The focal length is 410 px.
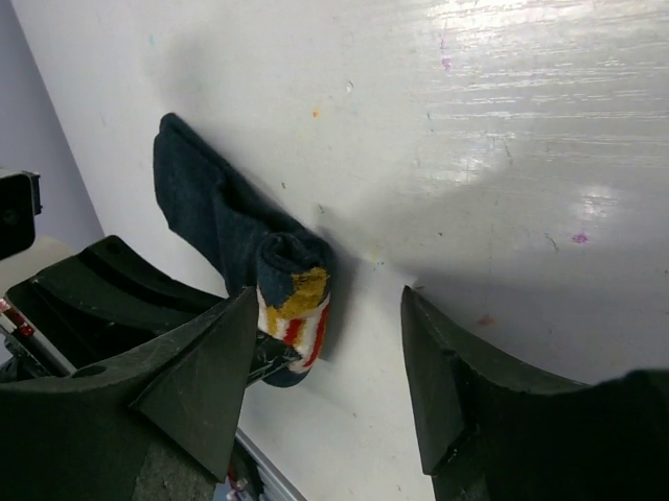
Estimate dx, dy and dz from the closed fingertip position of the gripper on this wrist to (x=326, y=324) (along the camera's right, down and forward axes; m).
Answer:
(-0.003, 0.019, 0.054)

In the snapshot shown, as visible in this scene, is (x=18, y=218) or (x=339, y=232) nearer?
(x=339, y=232)

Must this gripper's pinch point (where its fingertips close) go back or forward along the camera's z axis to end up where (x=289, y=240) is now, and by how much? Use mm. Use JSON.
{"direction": "forward", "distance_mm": 21}

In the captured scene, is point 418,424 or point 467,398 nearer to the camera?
point 467,398

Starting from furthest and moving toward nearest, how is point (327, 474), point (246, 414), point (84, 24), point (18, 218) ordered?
point (246, 414) > point (84, 24) > point (327, 474) > point (18, 218)

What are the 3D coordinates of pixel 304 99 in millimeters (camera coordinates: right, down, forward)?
(-14, -55, 151)

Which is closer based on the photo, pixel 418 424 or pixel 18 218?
pixel 418 424

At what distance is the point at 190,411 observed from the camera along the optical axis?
86 mm

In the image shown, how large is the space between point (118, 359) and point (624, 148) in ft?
0.370

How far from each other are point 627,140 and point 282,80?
0.118 m

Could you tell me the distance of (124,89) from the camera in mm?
294

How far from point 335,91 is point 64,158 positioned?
0.583m

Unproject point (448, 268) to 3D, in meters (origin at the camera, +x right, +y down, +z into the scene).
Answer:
(0.034, 0.006, 0.130)

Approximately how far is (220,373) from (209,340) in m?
0.012

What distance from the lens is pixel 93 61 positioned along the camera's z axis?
12.83 inches

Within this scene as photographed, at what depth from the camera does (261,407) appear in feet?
1.107

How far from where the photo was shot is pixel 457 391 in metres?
0.075

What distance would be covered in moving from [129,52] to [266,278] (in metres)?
0.199

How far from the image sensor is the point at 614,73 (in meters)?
0.080

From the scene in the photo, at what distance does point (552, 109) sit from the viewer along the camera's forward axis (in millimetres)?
90

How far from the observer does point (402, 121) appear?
12.2cm

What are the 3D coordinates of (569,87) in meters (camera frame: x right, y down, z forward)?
(0.048, -0.034, 0.086)

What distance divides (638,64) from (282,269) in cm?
12.4

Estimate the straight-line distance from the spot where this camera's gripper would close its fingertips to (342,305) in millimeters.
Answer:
37

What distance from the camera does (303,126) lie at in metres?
0.158

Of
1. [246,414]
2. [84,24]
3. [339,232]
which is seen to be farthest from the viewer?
[246,414]

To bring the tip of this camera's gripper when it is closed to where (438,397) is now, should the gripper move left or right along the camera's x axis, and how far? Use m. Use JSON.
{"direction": "right", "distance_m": 0.026}
